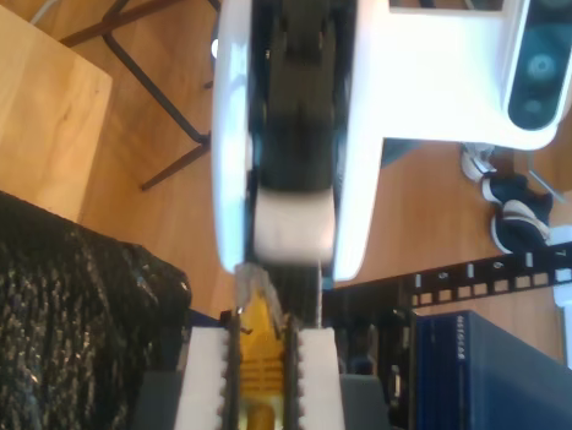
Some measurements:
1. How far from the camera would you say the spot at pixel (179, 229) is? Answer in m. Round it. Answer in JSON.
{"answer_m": 1.85}
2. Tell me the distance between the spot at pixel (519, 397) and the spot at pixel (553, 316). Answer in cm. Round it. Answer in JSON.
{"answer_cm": 246}
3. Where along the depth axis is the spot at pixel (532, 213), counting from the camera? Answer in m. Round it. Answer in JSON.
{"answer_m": 2.94}
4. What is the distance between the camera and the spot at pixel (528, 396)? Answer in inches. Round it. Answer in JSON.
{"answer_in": 23}
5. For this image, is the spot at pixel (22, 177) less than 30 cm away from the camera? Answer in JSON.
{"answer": false}
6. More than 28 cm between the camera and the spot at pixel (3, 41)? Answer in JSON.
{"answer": true}
